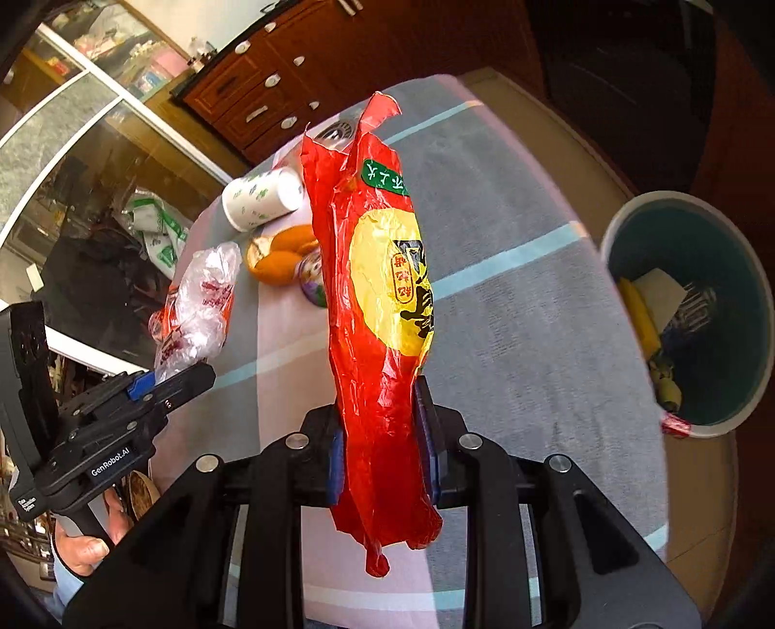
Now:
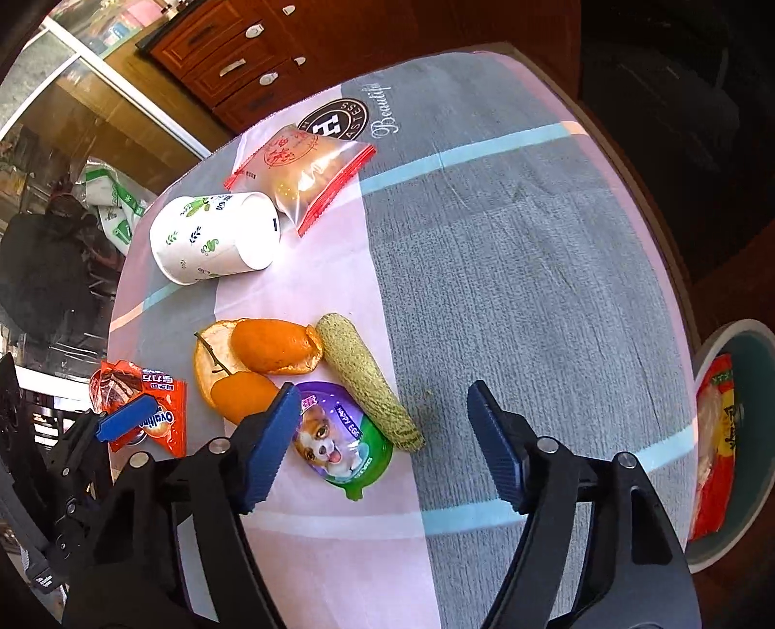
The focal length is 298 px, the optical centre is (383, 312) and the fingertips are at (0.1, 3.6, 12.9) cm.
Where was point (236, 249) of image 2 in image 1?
[277, 194]
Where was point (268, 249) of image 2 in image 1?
[297, 198]
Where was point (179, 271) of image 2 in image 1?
[240, 216]
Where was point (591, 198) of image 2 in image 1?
[473, 132]
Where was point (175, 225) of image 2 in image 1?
[239, 186]
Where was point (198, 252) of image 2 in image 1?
[254, 199]
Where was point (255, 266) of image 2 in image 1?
[288, 207]
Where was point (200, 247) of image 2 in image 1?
[256, 196]
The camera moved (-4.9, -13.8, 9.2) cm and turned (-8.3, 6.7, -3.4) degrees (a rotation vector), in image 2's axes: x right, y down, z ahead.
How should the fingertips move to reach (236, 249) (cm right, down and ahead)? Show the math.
Same point in image 1: (277, 194)
Lens distortion: too large to triangulate
Depth ≈ 16.2 cm
Right of the camera ≈ -8.9 cm
Down from the camera ≈ -3.8 cm
Offset = (right, down, depth) - fingertips = (-8.9, -3.8, 16.2) - (0.1, 3.6, 12.9) = (-9.0, -7.4, 3.3) cm
Between the fingers? no
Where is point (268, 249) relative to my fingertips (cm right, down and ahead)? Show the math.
Same point in image 1: (297, 198)
Lens distortion: too large to triangulate
Depth ≈ 19.4 cm
Right of the camera ≈ -8.0 cm
Down from the camera ≈ -4.3 cm
Offset = (right, down, depth) - fingertips = (-8.0, -4.3, 19.4) - (0.1, 3.6, 12.9) = (-8.1, -7.9, 6.5) cm
Between the fingers? no
